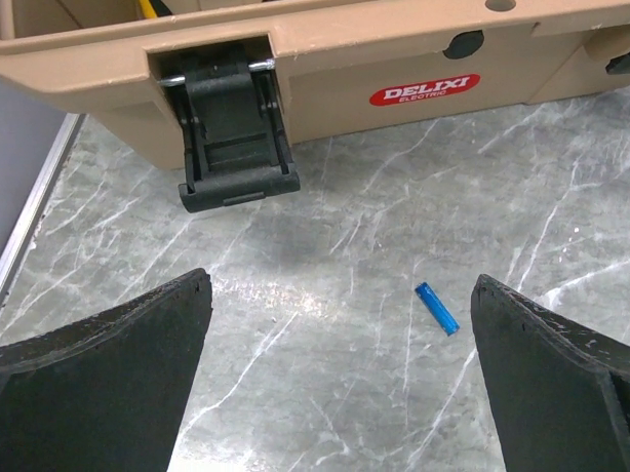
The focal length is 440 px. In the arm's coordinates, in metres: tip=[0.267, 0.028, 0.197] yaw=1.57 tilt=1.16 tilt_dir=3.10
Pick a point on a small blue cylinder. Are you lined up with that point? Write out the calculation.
Small blue cylinder: pixel (428, 297)
Going straight down, the gripper lands at: (324, 320)
Error right in the image ≈ 0.077 m
Error up in the image ≈ 0.018 m
Image right, in the arm's axes = (cos(yaw), sin(yaw)) = (cos(1.57), sin(1.57)) = (0.001, 1.000)
Image up, in the arm's axes = (-sin(yaw), cos(yaw)) = (-1.000, 0.001)
Move = error right * image right + error up * image up = 0.077 * (0.001, 1.000) + 0.018 * (-1.000, 0.001) = (-0.018, 0.077) m
Target = tip + move = (0.267, 0.028) + (-0.018, 0.077) = (0.249, 0.105) m
Length of the move = sqrt((-0.018)^2 + 0.077^2) = 0.079 m
Lined up (within 0.02 m)? 0.079 >= 0.02, so no
